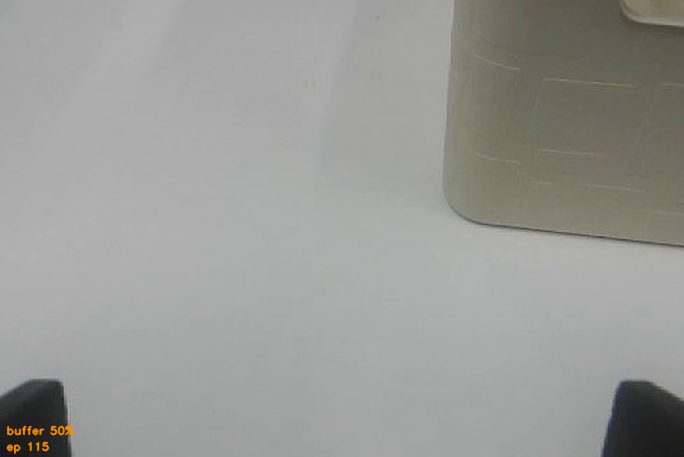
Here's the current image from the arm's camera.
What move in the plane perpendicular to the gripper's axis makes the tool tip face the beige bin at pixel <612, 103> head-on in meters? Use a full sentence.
For the TCP to aim directly at the beige bin at pixel <612, 103>, the required in-plane correction is 0.149 metres to the right and 0.010 metres up.
